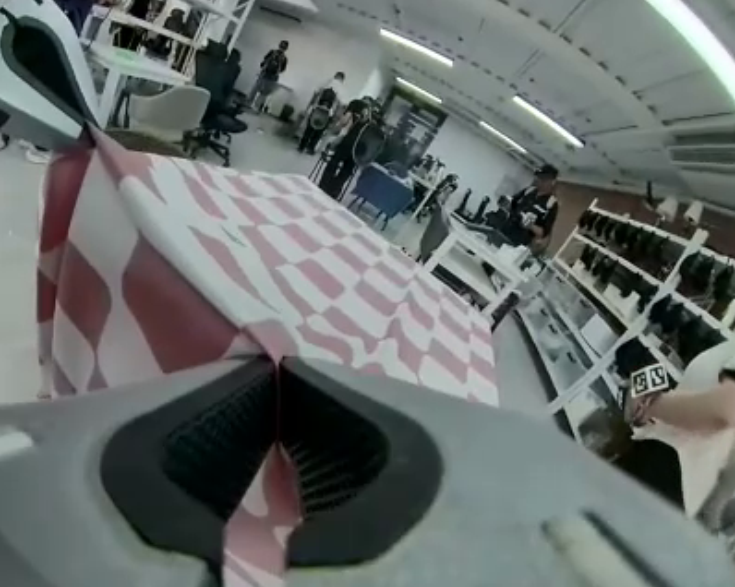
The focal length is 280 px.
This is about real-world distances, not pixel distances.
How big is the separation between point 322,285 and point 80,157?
14.55 inches

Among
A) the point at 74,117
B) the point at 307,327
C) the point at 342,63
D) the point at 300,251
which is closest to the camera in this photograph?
the point at 74,117

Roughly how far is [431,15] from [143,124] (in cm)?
391.5

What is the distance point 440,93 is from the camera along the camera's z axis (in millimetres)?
4562

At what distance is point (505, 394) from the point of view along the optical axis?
7.693 feet

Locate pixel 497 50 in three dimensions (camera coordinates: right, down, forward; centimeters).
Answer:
(198.9, -299.1, 282.0)

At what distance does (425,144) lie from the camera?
498.3 cm

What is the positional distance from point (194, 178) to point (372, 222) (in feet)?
10.809

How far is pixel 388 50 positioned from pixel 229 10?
124.07 inches

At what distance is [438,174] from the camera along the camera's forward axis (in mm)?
4776

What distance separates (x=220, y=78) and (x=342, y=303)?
2951 mm

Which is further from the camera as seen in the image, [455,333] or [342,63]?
[342,63]

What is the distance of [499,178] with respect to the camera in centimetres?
532.9

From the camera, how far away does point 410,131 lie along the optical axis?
4859mm

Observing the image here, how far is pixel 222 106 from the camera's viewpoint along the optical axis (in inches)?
85.64

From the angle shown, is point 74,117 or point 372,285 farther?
point 372,285

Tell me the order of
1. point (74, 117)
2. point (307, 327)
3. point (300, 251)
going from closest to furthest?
point (74, 117), point (307, 327), point (300, 251)

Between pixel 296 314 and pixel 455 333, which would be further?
pixel 455 333

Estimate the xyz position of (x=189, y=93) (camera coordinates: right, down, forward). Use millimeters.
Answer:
(-843, -969, 927)

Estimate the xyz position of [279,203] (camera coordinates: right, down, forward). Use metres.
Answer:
(-0.186, -0.192, 0.558)

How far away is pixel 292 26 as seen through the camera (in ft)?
11.475

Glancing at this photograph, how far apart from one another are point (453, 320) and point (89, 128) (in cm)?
69.9

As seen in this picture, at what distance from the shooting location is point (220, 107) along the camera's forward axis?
2.149 m
